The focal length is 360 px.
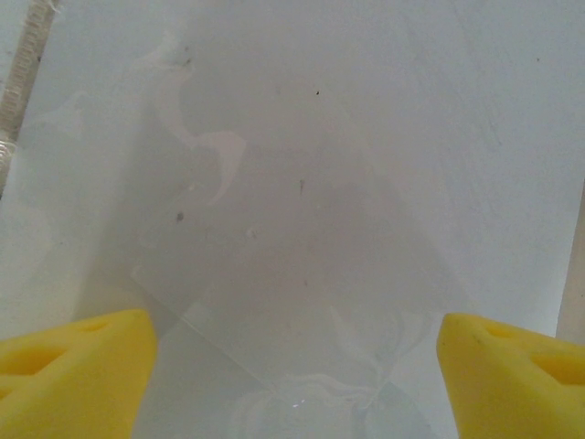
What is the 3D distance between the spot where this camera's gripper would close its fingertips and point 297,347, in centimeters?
1.9

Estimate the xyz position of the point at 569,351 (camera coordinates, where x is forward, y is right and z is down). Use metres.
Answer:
(0.070, 0.055, 0.027)

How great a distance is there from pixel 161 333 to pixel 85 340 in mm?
23

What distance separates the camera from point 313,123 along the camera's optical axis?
0.364 feet

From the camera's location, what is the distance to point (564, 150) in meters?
0.167

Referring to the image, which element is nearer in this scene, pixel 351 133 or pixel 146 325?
pixel 146 325

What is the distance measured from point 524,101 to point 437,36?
5.4 centimetres

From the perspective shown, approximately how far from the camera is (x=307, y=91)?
0.110 m

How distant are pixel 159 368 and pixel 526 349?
0.282 feet

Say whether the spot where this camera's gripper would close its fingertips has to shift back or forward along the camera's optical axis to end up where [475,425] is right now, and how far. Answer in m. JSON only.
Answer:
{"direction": "back", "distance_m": 0.019}

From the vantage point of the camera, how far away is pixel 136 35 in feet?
0.292

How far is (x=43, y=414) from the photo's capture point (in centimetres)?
5.7

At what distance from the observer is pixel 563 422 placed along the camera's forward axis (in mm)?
53

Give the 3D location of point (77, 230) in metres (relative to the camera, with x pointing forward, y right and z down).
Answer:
(0.085, -0.051, 0.003)

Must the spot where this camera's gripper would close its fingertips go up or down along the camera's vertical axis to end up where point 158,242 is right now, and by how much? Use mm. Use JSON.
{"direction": "up", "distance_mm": 23}

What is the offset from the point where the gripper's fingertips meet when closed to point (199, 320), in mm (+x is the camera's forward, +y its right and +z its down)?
(3, -26, -2)

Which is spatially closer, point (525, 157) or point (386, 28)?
point (386, 28)

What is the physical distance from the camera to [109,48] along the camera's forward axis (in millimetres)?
87

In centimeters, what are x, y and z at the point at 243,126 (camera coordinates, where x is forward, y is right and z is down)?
(10.2, -1.4, -2.6)

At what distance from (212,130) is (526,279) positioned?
148 millimetres

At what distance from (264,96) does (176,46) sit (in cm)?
2.7

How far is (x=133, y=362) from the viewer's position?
8.5cm

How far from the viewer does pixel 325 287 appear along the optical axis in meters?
0.114

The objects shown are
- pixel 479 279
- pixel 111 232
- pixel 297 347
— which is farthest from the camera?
pixel 479 279

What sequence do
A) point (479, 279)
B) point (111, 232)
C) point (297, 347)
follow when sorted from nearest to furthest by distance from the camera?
point (111, 232) → point (297, 347) → point (479, 279)

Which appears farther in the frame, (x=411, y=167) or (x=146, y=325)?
(x=411, y=167)

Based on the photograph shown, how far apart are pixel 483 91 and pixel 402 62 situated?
0.042 metres
